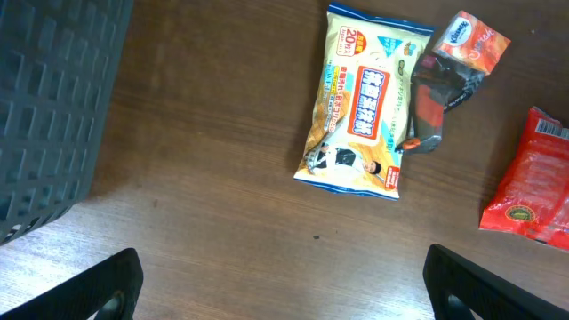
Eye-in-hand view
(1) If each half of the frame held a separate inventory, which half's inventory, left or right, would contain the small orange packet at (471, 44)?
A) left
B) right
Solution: B
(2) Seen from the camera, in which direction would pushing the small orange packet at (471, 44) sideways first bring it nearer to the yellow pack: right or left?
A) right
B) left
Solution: B
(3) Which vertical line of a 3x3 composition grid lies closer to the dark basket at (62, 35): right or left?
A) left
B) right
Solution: A
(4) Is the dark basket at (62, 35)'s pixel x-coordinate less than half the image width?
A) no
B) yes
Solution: B
